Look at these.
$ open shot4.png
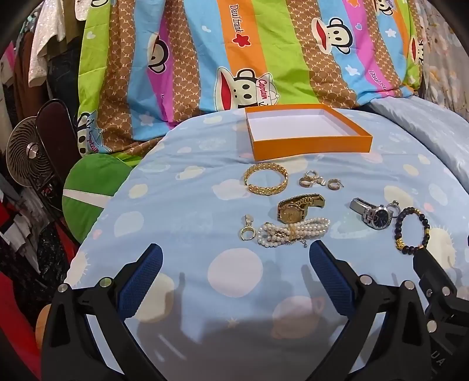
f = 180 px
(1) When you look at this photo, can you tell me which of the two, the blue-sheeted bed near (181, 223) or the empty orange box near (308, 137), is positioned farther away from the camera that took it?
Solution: the empty orange box
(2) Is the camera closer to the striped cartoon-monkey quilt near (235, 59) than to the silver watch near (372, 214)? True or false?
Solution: false
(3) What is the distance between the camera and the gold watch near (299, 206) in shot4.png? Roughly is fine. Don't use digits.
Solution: six inches
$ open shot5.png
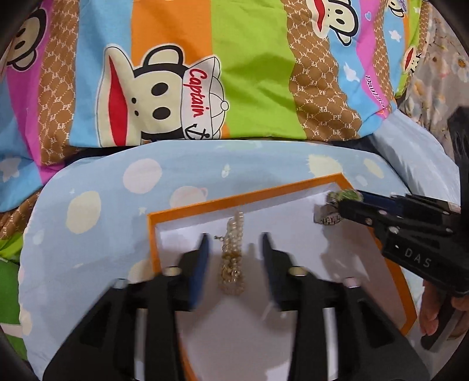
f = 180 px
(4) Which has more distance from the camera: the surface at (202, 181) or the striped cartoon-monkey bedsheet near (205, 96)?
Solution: the striped cartoon-monkey bedsheet near (205, 96)
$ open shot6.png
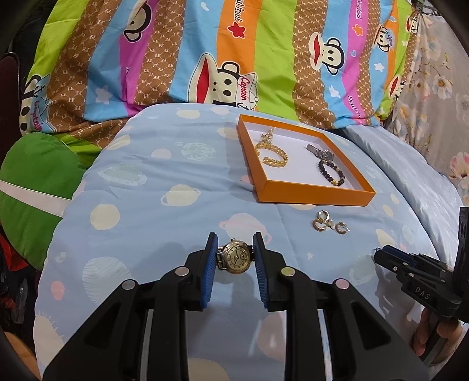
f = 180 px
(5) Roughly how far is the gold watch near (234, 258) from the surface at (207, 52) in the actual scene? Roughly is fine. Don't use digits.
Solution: twenty inches
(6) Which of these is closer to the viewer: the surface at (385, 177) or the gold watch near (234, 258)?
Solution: the gold watch near (234, 258)
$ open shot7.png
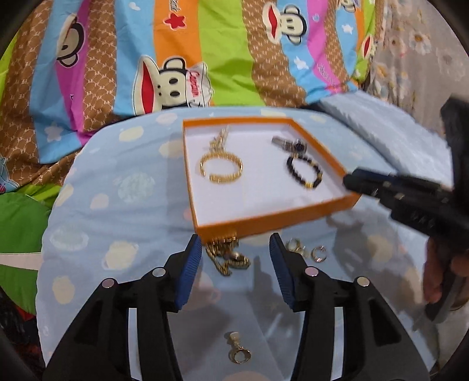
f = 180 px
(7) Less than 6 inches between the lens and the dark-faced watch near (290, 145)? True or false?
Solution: false
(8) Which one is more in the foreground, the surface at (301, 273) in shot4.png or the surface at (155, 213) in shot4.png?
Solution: the surface at (301, 273) in shot4.png
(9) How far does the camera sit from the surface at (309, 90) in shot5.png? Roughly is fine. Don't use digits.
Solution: twelve inches
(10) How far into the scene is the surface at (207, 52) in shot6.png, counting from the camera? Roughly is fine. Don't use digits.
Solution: sixteen inches
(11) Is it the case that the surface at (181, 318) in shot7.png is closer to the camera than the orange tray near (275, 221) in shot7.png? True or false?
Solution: true
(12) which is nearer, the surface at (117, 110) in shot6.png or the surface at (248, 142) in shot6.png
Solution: the surface at (248, 142) in shot6.png
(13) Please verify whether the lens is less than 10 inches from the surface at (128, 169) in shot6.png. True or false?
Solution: true
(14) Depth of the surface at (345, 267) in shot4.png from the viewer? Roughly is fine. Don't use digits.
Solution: three inches
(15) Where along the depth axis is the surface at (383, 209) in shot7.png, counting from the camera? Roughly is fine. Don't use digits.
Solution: eight inches
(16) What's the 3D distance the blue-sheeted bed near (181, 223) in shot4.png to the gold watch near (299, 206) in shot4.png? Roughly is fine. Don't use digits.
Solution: five inches
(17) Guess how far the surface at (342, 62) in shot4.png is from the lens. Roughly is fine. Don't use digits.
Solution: nineteen inches
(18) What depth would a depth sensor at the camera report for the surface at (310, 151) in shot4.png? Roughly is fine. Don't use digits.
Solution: ten inches
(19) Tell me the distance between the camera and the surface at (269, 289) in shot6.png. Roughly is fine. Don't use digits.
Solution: three inches
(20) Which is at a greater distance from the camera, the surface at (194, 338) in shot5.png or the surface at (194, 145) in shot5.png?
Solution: the surface at (194, 145) in shot5.png
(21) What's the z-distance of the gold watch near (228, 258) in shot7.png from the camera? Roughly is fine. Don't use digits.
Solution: six inches
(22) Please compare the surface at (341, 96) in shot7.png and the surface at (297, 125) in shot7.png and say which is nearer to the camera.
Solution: the surface at (297, 125) in shot7.png
